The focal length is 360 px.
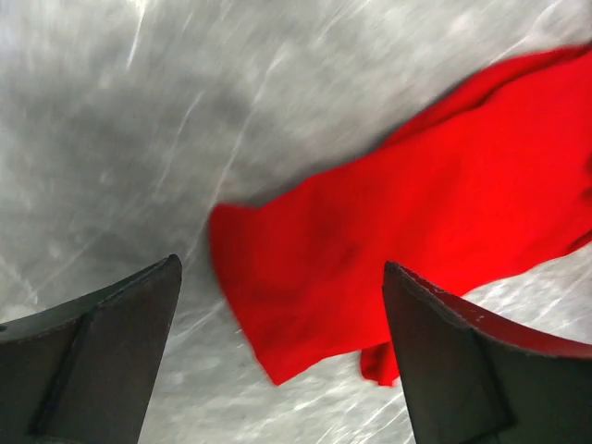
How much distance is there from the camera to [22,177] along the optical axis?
11.9 centimetres

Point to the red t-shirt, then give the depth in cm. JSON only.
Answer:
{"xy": [416, 213], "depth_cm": 19.1}

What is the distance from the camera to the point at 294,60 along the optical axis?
0.143 m

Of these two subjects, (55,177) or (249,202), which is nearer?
(55,177)

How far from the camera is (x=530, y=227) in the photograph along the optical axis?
235mm

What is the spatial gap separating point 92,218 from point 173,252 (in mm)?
35

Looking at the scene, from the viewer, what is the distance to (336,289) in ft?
0.638

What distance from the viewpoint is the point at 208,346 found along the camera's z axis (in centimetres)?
18.7

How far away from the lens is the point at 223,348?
0.628 feet

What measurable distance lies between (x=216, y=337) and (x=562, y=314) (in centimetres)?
39.2

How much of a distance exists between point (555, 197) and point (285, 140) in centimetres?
19.7

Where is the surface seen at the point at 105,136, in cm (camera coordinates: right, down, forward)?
(-6.6, -3.1, 12.5)

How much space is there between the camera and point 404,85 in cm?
17.1

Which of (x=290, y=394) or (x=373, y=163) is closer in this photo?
(x=373, y=163)

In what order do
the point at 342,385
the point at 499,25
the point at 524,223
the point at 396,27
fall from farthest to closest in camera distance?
the point at 342,385 > the point at 524,223 > the point at 499,25 > the point at 396,27

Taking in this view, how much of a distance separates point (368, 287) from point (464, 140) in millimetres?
92

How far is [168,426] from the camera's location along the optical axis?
0.651 ft

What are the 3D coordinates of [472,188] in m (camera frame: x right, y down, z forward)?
(0.097, -0.020, 0.198)
